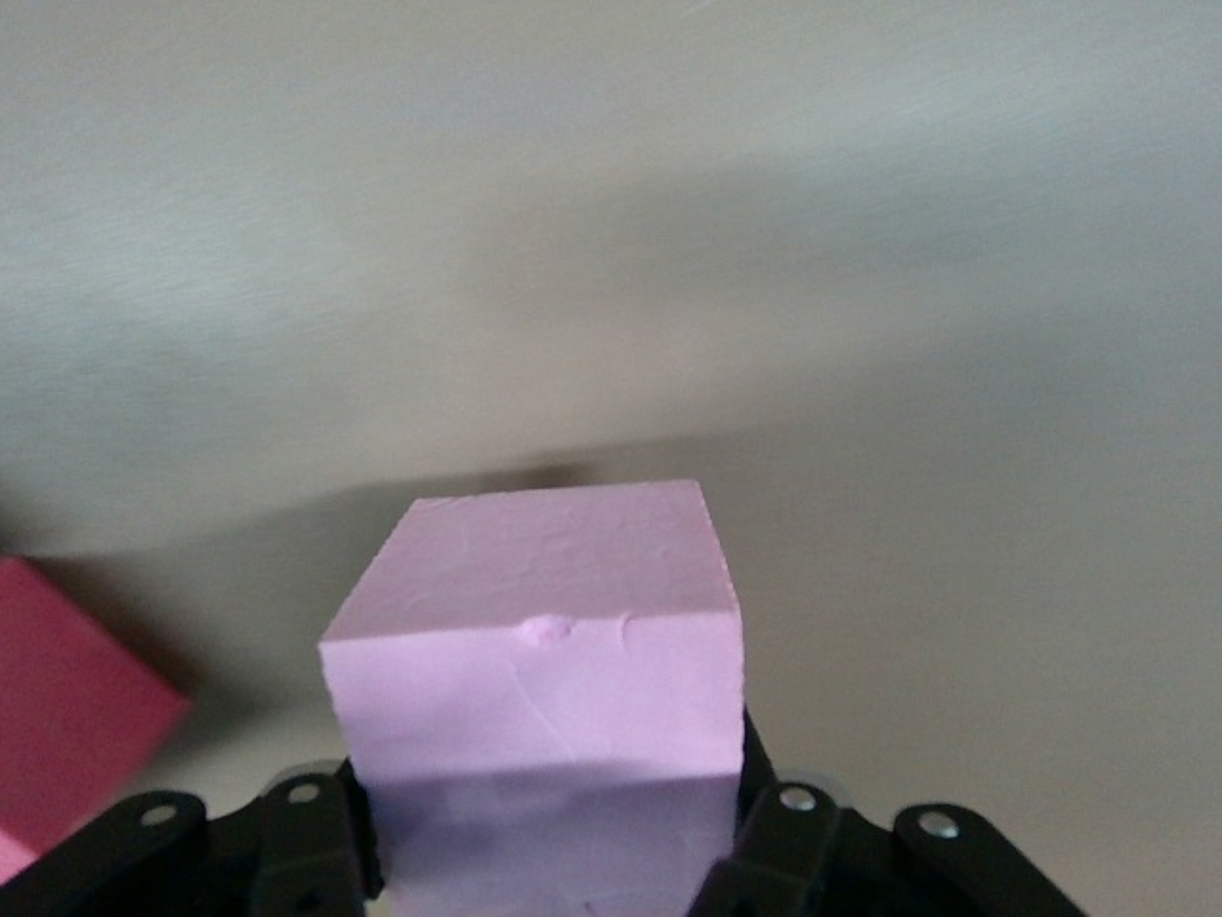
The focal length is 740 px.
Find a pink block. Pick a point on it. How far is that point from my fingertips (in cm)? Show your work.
Where the fingertips would meet: pixel (570, 746), depth: about 16.4 cm
Pink block: pixel (531, 658), depth: about 11.1 cm
Ahead = object depth - fingertip depth = 11.1 - 16.4 = -5.3 cm
Right of the fingertips: about -0.2 cm
Down from the fingertips: about -3.3 cm
Total distance = sqrt(ahead^2 + right^2 + down^2) = sqrt((-5.3)^2 + (-0.2)^2 + (-3.3)^2) = 6.2 cm
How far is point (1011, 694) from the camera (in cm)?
24.0
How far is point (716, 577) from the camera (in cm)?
12.0
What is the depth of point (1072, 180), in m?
0.197
